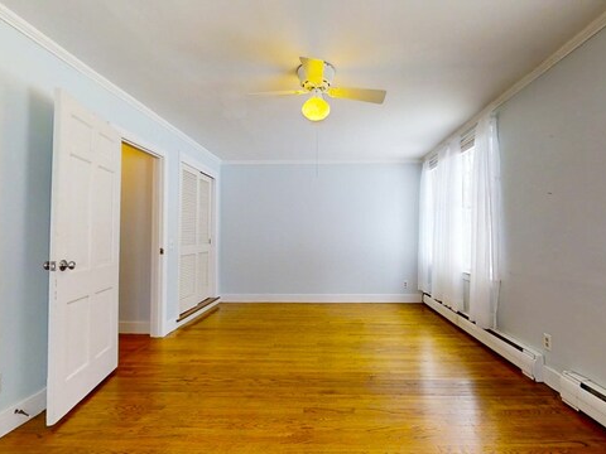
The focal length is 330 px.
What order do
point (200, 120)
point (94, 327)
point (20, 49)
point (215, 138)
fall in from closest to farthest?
point (20, 49)
point (94, 327)
point (200, 120)
point (215, 138)

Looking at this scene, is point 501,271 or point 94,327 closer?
point 94,327

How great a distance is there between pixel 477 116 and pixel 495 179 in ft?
2.53

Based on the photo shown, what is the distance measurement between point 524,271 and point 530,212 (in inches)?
18.8

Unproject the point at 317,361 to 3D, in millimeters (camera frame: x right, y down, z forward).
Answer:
(133, 1167, 2856)

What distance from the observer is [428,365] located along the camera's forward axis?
2733 millimetres

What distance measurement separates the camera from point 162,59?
2309mm

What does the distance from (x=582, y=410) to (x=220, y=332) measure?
3.22m

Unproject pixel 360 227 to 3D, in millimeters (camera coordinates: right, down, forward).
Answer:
(947, 10, 5313)

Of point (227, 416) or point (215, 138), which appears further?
point (215, 138)

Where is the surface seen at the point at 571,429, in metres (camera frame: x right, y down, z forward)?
(1.51, 1.14, 1.78)

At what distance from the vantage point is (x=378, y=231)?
5.30 meters

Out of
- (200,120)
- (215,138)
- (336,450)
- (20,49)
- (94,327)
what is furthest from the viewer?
(215,138)

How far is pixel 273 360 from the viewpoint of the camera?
291 centimetres

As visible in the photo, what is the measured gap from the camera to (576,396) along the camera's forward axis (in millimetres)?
1934

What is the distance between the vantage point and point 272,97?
9.46 feet

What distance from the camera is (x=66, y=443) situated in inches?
71.7

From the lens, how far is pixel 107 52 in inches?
88.3

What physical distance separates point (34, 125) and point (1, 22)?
0.54 m

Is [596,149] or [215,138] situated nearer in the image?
[596,149]

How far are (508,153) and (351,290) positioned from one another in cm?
320

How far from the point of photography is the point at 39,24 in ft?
6.52

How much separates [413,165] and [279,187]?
2.20 meters
